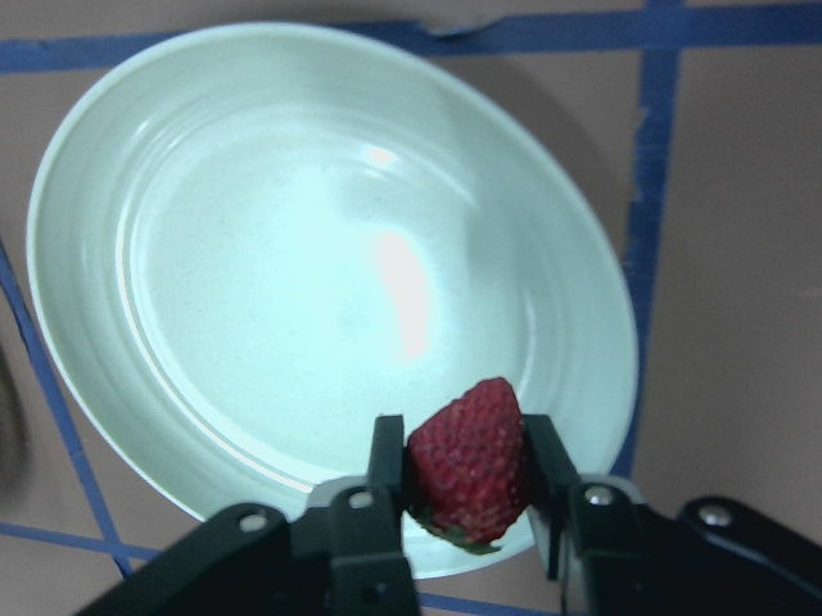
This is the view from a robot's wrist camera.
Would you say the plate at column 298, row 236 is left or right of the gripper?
Hmm, left.
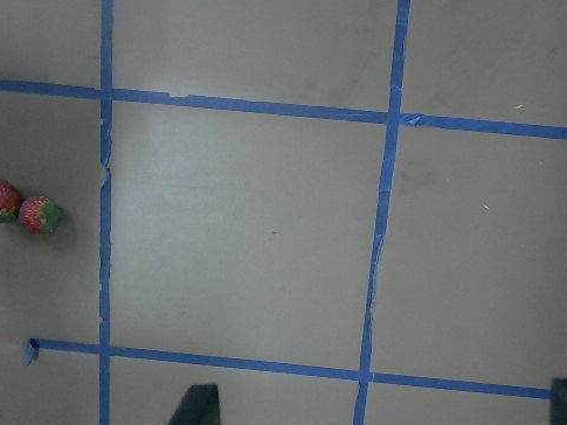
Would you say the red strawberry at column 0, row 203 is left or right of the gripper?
Hmm, left.
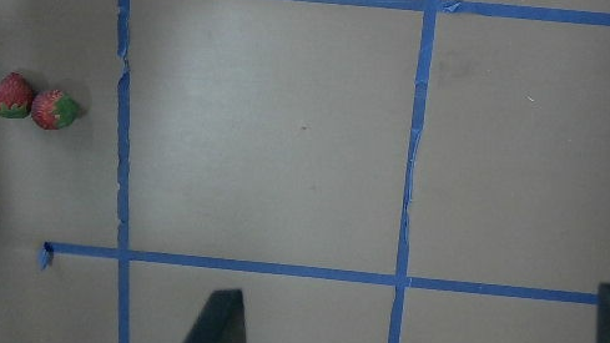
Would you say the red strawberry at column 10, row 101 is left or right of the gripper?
Hmm, left.
